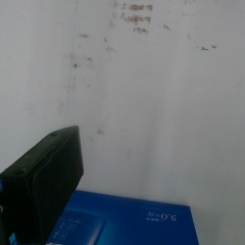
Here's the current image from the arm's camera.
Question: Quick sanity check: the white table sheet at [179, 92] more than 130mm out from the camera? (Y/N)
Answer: Y

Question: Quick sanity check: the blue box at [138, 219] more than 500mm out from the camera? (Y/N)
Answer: N

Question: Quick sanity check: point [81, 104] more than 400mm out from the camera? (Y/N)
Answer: N

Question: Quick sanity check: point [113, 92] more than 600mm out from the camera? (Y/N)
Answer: N

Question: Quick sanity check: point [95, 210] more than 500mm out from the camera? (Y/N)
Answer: N

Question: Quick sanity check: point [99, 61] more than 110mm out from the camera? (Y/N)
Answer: Y

